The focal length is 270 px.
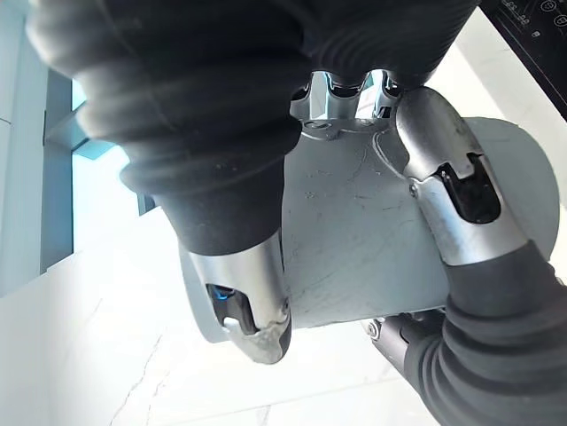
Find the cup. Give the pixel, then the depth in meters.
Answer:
[363, 257], 0.091 meters

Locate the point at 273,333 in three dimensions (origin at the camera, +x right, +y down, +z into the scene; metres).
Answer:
(-0.001, 0.032, 0.080)

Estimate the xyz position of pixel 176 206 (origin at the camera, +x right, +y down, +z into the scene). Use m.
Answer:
(-0.023, -0.004, 0.061)

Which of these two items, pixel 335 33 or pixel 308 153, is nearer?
pixel 335 33

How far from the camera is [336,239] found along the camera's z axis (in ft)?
0.29

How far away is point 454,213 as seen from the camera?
0.08 meters

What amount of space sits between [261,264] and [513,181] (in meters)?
0.10

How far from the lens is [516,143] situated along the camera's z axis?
0.10m

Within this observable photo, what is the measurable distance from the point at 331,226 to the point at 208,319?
0.05 meters

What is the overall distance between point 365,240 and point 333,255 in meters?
0.01

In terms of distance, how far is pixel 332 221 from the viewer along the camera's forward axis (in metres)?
0.09

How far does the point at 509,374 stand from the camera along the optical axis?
0.08 m

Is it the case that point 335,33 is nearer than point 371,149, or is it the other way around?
point 335,33

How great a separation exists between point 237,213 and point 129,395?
79.2 centimetres

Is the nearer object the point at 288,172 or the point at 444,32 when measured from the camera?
the point at 444,32

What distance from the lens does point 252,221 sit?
0.06 metres

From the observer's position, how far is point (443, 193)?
0.276 feet

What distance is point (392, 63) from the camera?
0.07 meters
